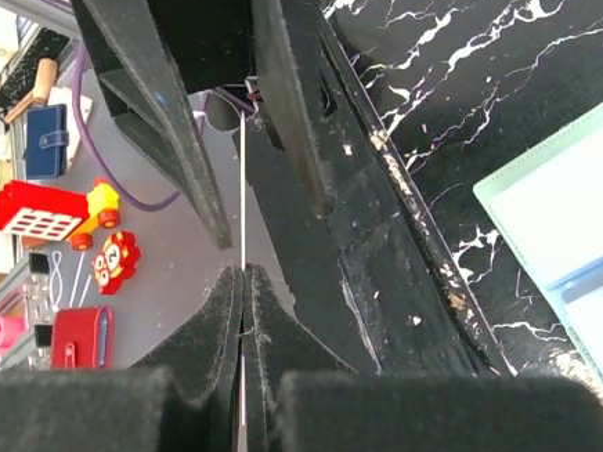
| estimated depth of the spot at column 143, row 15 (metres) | 0.148 |
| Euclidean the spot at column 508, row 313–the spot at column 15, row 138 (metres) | 0.852 |
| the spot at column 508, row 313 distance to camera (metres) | 0.353 |
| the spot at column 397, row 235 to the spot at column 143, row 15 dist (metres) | 0.296 |
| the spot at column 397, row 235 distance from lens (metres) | 0.412 |
